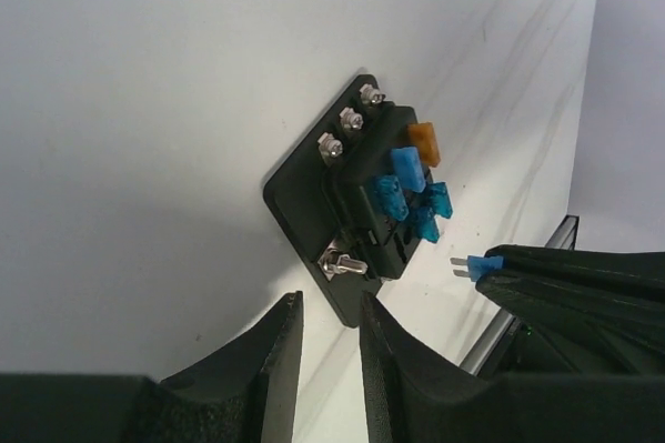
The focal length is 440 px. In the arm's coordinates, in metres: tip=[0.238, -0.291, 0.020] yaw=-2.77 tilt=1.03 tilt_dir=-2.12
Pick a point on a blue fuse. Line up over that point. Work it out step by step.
Blue fuse: pixel (405, 159)
Where the gripper would land: (278, 285)
Offset right in the picture ≈ 0.040 m
Offset up in the picture ≈ 0.043 m
Picture right, in the arm's axes = (cos(yaw), sin(yaw)) = (cos(-2.77), sin(-2.77)) = (-0.932, -0.363)
Picture up, in the arm's axes = (-sin(yaw), cos(yaw)) = (0.363, -0.932)
Move = offset right · picture right + offset up · picture up = 0.040 · (-0.932, -0.363) + 0.043 · (0.363, -0.932) = (-0.022, -0.055) m
Target = tip + move = (0.238, -0.291) + (-0.022, -0.055) = (0.216, -0.346) m
Distance to move = √((-0.022)² + (-0.055)²) = 0.059 m
Lined up before moving (within 0.02 m)? 0.059 ≥ 0.02, so no
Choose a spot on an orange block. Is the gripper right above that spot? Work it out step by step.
Orange block: pixel (423, 138)
Where the gripper would land: (278, 285)
Offset right in the picture ≈ 0.053 m
Offset up in the picture ≈ 0.050 m
Picture right, in the arm's axes = (cos(yaw), sin(yaw)) = (cos(-2.77), sin(-2.77)) = (-0.932, -0.363)
Picture up, in the arm's axes = (-sin(yaw), cos(yaw)) = (0.363, -0.932)
Move = offset right · picture right + offset up · picture up = 0.053 · (-0.932, -0.363) + 0.050 · (0.363, -0.932) = (-0.031, -0.066) m
Target = tip + move = (0.238, -0.291) + (-0.031, -0.066) = (0.207, -0.357) m
Distance to move = √((-0.031)² + (-0.066)²) = 0.073 m
Lined up (within 0.02 m)? 0.073 ≥ 0.02, so no
